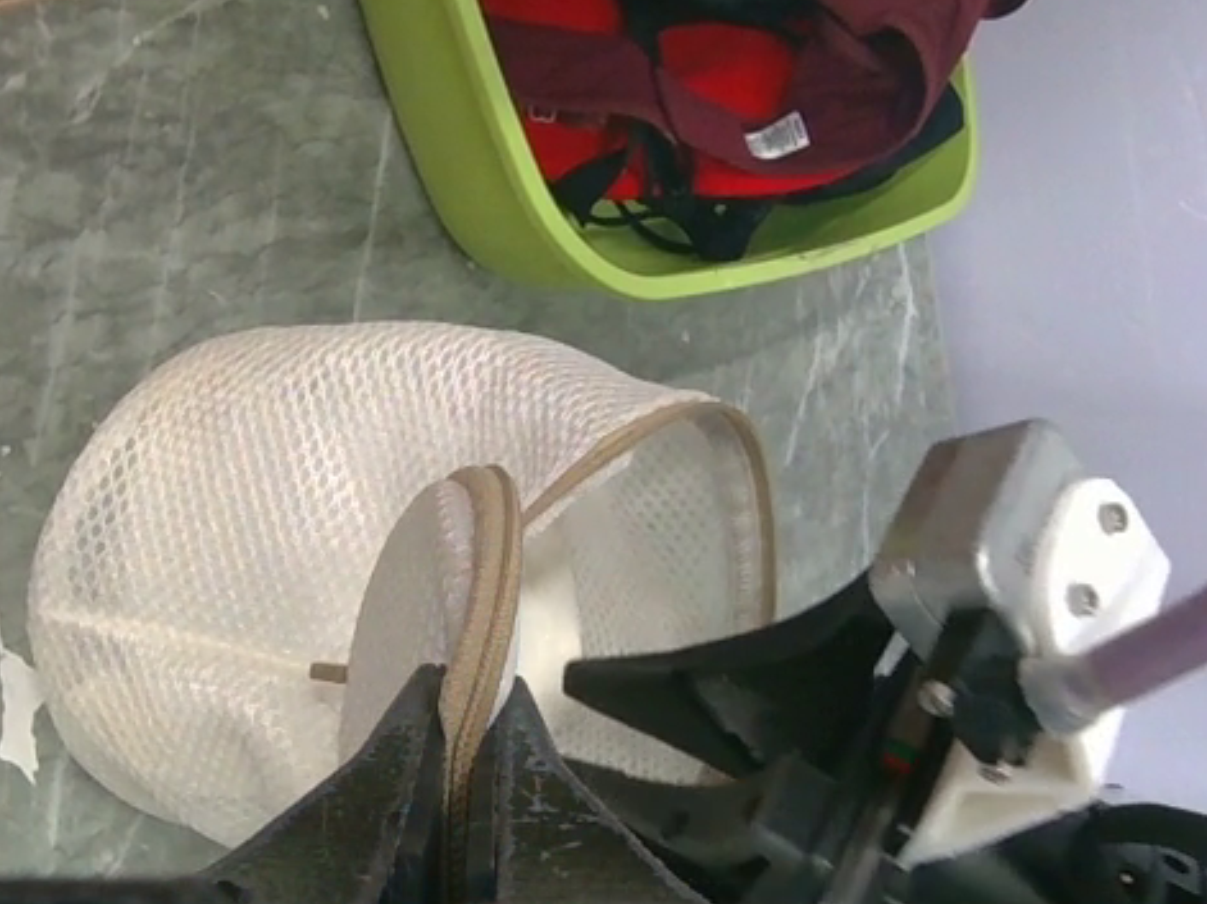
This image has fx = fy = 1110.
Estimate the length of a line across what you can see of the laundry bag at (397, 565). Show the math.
True size ≈ 21.6 cm
Edges: (29, 617), (770, 513)
Apparent size = √((770 - 29)² + (617 - 513)²) = 748 px
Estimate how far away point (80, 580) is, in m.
0.30
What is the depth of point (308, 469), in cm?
29.2
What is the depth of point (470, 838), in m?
0.09
